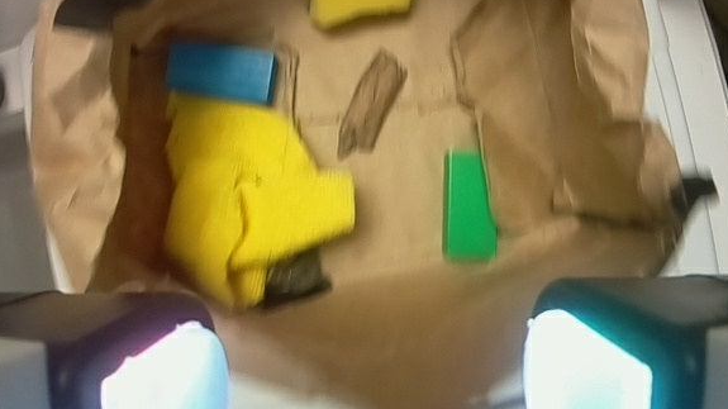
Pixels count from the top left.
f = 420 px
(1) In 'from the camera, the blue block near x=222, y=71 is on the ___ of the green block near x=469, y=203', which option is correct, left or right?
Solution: left
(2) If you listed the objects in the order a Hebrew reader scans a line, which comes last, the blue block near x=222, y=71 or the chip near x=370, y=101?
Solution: the blue block
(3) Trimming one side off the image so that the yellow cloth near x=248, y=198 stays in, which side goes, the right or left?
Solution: right
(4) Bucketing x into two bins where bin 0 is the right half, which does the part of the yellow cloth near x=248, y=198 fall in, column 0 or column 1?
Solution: column 1
